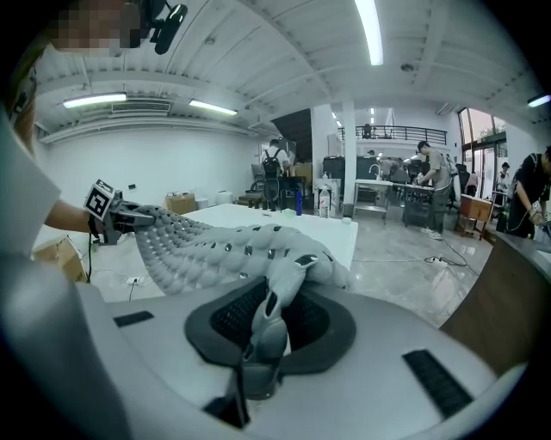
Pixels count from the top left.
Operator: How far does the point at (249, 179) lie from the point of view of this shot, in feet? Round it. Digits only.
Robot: 16
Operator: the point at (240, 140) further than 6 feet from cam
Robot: Yep.
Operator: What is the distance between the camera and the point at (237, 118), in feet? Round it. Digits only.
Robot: 11
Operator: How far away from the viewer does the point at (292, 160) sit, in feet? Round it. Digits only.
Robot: 12
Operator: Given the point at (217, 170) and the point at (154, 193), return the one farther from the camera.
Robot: point at (217, 170)
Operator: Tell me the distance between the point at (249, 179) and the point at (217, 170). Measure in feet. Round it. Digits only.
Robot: 4
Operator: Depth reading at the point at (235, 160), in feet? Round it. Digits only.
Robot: 14
